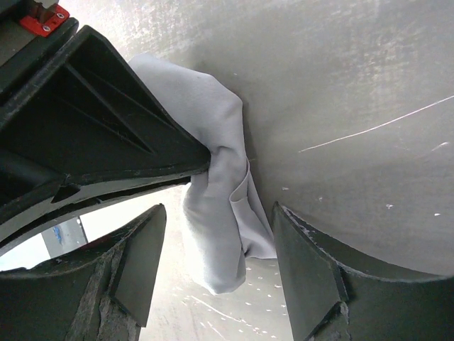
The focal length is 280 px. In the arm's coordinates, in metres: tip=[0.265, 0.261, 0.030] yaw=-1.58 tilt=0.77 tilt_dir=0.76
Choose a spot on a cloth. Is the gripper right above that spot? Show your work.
Cloth: at (228, 230)
Where the gripper would land: (220, 210)
Error right in the image ≈ 0.007 m
Error up in the image ≈ -0.009 m
Image right, in the arm's axes = (cos(yaw), sin(yaw)) = (cos(-1.58), sin(-1.58)) = (-0.009, -1.000)
Image up, in the arm's axes = (-sin(yaw), cos(yaw)) = (1.000, -0.009)
Move = error right * image right + error up * image up = 0.007 * (-0.009, -1.000) + (-0.009) * (1.000, -0.009) = (-0.009, -0.007) m
New position = tip + move = (0.265, 0.261) + (-0.009, -0.007) = (0.256, 0.254) m
Length of the move = sqrt((-0.009)^2 + (-0.007)^2) = 0.011 m
Lined up (within 0.02 m)? 0.011 < 0.02, so yes
